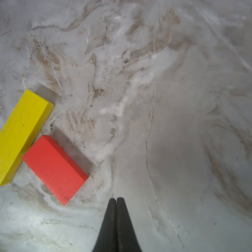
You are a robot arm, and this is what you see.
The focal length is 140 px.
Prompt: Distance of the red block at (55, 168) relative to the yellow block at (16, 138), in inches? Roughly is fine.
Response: It's about 2 inches.

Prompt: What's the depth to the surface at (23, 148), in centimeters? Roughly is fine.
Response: Close to 14 centimeters.

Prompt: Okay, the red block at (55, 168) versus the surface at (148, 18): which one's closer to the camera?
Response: It looks like the red block at (55, 168) is nearer.

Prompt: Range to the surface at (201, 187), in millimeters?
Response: Looks like 148 millimeters.

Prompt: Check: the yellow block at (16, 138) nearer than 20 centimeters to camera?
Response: yep

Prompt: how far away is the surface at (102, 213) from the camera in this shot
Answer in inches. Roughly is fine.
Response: It's about 6 inches away.

